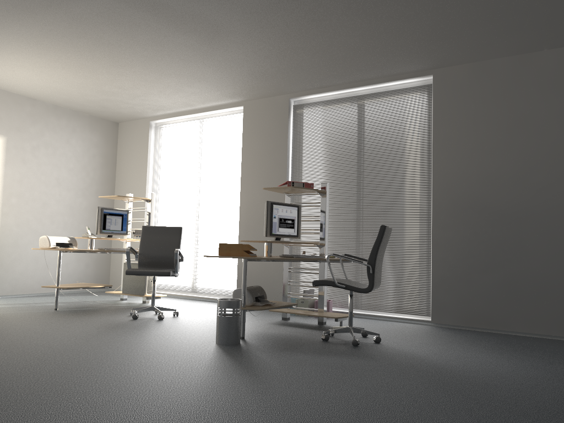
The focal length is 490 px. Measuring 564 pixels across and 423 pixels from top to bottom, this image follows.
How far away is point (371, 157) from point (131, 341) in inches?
144

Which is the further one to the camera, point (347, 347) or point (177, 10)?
point (177, 10)

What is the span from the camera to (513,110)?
5279 mm

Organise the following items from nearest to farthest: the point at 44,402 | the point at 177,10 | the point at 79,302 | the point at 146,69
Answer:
the point at 44,402 → the point at 177,10 → the point at 146,69 → the point at 79,302

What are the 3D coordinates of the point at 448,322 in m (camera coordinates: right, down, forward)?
(1.86, 1.24, 5.45)

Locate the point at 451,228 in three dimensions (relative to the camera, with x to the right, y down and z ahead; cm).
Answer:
(192, 20, 553)

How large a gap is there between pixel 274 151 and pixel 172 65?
1.81 m

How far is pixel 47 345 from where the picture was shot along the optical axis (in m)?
3.85

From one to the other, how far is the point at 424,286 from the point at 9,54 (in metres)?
5.56

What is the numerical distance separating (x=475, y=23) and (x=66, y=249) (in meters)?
5.18

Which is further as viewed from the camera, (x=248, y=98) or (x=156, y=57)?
(x=248, y=98)

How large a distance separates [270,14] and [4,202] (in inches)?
195

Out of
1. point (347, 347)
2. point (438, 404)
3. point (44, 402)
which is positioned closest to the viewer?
point (44, 402)

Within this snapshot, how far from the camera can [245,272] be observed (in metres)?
4.39

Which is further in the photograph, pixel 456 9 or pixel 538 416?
pixel 456 9

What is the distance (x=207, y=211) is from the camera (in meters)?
7.74

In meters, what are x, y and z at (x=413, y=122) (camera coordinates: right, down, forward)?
(1.60, -1.08, 5.93)

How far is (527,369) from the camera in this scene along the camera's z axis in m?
3.51

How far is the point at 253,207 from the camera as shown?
7031 millimetres

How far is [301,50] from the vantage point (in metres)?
5.37

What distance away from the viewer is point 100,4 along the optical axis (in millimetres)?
4460

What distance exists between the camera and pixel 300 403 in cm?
258

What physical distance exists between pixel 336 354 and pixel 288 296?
1.85m
